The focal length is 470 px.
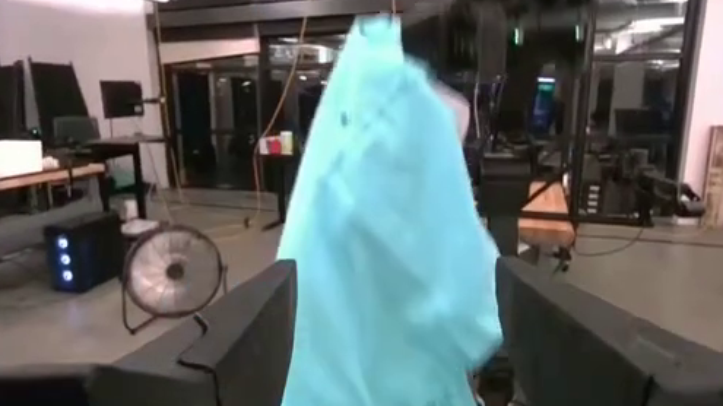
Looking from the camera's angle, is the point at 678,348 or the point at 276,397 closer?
the point at 678,348

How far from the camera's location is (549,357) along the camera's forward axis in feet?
0.273

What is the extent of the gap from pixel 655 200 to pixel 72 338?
3106 mm

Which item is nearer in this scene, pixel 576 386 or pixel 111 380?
pixel 111 380

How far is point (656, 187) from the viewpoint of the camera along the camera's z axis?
1.797m

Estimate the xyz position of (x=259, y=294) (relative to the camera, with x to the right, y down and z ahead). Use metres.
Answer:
(-0.018, 0.016, 0.083)

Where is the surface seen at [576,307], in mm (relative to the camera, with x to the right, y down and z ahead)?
(36, 17, 78)

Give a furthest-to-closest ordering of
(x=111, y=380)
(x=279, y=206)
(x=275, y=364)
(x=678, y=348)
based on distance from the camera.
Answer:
1. (x=279, y=206)
2. (x=275, y=364)
3. (x=678, y=348)
4. (x=111, y=380)

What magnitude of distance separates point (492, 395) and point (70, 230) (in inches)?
136.16

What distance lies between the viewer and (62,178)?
3.435 m

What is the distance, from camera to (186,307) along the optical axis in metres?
2.946

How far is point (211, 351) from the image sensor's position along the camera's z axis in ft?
0.210

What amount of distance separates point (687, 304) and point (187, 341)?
12.141 feet

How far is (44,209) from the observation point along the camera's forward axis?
355.2cm

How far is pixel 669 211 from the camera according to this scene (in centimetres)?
171.7

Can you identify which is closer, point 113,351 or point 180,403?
point 180,403

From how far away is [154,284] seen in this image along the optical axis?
289.7cm

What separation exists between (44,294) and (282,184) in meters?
2.700

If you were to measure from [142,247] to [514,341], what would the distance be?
123.80 inches

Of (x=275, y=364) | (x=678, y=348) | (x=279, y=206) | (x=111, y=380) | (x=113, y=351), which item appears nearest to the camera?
(x=111, y=380)

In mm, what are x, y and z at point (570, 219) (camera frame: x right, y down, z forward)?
(894, 72, 2023)

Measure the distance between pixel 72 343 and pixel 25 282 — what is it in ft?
4.056

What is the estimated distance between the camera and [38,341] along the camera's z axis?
8.947ft
